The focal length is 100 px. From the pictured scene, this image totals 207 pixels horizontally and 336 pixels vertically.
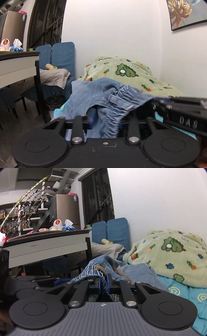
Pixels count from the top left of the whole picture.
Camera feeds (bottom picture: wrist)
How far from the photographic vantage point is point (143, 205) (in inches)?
42.19

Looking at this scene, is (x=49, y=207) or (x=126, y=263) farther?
(x=49, y=207)

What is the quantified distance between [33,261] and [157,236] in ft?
3.30

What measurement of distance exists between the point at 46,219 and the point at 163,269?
2.45 metres

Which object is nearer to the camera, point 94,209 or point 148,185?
point 148,185

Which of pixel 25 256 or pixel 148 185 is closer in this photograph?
pixel 25 256

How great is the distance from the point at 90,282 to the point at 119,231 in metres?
1.27

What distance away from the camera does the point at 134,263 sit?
673mm

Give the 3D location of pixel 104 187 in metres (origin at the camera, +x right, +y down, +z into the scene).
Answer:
(0.007, -1.201, 1.522)

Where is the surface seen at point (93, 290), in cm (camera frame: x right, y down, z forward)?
(-0.9, 3.5, 8.3)

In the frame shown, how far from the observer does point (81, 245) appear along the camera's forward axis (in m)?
0.83

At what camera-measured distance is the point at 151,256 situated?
0.61 metres

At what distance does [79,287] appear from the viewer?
0.08 m

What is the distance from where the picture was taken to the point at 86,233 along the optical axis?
855 mm

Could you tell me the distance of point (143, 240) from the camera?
84.9 cm

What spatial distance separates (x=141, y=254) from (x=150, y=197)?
2.724ft

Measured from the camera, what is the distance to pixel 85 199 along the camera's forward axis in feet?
6.19
